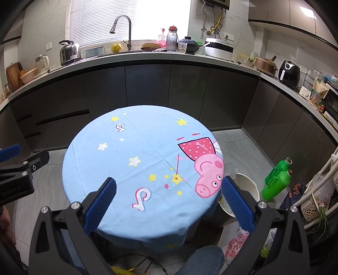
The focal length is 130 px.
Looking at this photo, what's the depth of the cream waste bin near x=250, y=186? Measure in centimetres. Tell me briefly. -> Roughly 44.5 centimetres.
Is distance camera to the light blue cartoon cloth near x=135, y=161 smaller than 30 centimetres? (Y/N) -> N
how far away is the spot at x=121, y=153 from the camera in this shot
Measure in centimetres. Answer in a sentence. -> I'd estimate 39.6 centimetres.
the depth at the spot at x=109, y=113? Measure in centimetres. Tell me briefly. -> Estimated at 56.5 centimetres.
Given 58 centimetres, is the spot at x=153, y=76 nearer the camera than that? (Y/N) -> N
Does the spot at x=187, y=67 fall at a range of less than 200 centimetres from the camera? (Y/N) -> Y
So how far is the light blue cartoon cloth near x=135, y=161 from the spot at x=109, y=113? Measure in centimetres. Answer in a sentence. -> The distance is about 32.5 centimetres.
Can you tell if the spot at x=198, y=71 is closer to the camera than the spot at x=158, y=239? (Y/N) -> N
